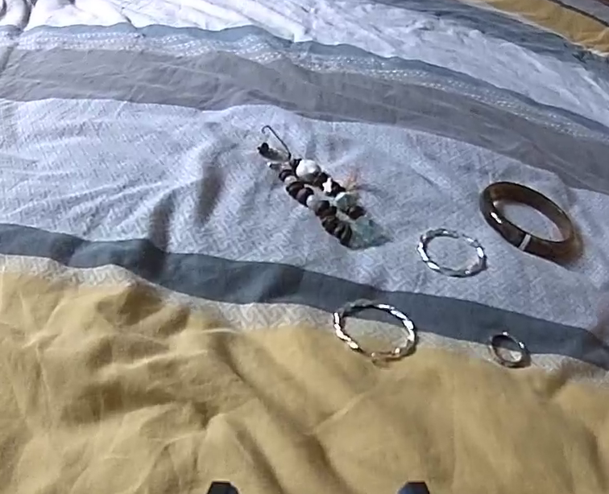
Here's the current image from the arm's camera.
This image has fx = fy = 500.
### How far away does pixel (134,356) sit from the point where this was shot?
The camera is 20.0 centimetres from pixel (134,356).

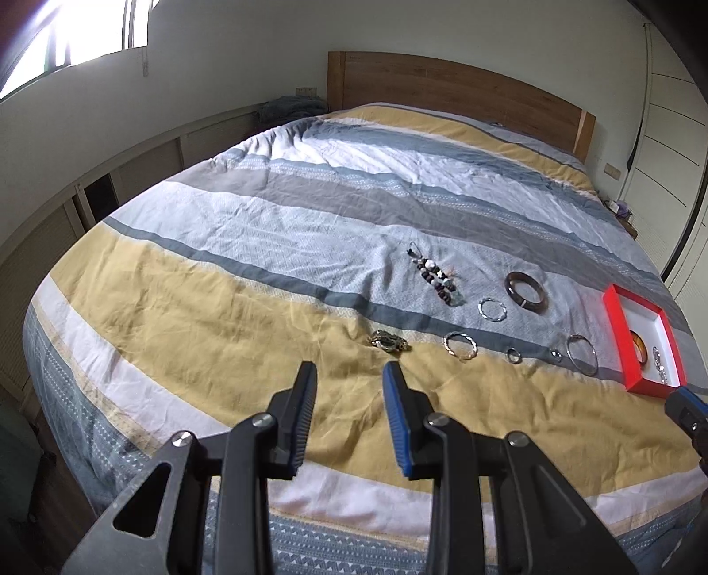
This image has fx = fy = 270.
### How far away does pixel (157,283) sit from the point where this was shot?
The camera is 31.0 centimetres from pixel (157,283).

